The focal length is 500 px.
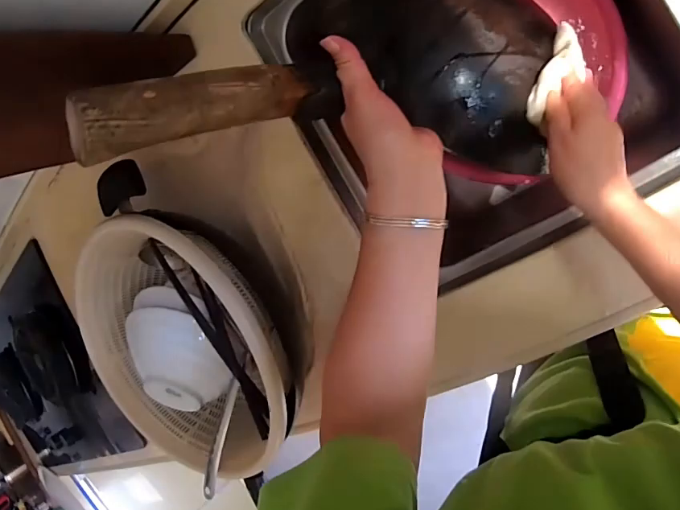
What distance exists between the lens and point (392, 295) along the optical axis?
13.18 inches

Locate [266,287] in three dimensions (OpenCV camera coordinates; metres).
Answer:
(-0.083, 0.037, 0.558)

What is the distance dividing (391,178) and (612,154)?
16.2cm

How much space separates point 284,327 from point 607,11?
0.507 metres

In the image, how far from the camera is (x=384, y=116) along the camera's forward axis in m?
0.323

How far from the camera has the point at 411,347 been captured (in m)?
0.339

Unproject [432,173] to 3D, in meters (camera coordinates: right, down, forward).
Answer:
(0.064, -0.056, 0.336)

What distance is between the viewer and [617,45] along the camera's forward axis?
1.436 ft

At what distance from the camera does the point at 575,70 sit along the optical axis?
0.357m

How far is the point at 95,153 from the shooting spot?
0.748 feet

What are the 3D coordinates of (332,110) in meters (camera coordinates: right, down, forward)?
(-0.006, -0.099, 0.332)

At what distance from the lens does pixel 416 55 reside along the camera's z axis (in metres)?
0.351

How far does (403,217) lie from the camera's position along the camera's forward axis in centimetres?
33.0

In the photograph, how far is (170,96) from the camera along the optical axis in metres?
0.250
